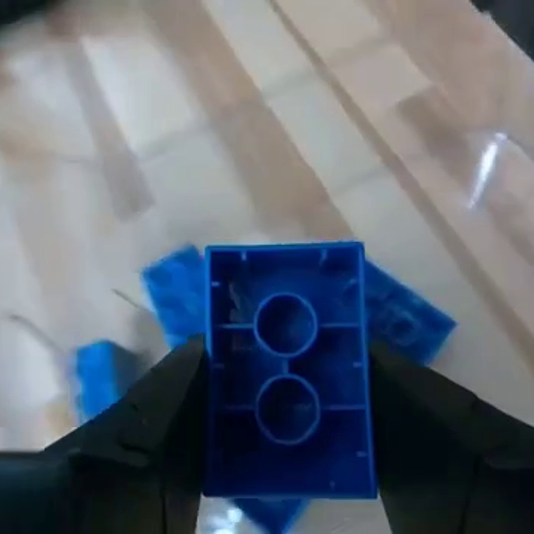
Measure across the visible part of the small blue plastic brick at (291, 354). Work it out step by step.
Real size ≈ 4.8 cm
Endpoints: (291, 245), (291, 497)
Size in pixels = 497 − 245 = 252 px
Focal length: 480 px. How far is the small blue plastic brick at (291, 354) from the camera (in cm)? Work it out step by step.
Depth = focal length × real size ÷ size in pixels = 480 × 4.8 ÷ 252 = 9.1 cm
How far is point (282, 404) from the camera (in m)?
0.093
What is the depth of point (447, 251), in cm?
24.7
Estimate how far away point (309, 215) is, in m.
0.271
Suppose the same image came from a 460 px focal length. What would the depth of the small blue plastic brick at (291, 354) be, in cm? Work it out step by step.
Depth = focal length × real size ÷ size in pixels = 460 × 4.8 ÷ 252 = 8.8 cm
